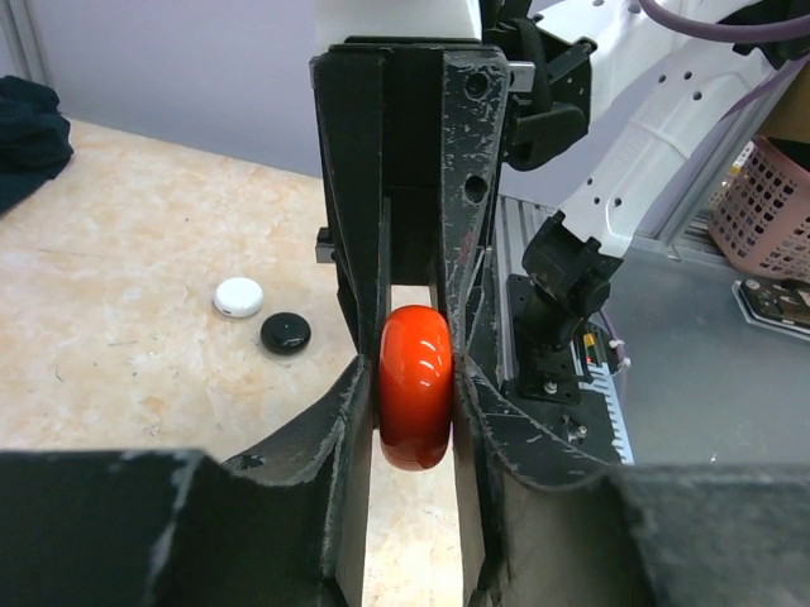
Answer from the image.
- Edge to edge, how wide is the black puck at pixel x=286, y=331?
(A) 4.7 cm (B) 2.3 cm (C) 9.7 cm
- A
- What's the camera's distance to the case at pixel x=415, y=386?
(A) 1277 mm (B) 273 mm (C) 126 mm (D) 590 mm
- C
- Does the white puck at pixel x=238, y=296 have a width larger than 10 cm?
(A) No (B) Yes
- A
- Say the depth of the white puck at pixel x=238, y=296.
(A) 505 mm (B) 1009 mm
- A
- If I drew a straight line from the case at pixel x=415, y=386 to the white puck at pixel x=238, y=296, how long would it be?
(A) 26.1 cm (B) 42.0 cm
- B
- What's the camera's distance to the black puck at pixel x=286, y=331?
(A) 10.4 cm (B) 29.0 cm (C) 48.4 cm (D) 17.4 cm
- C
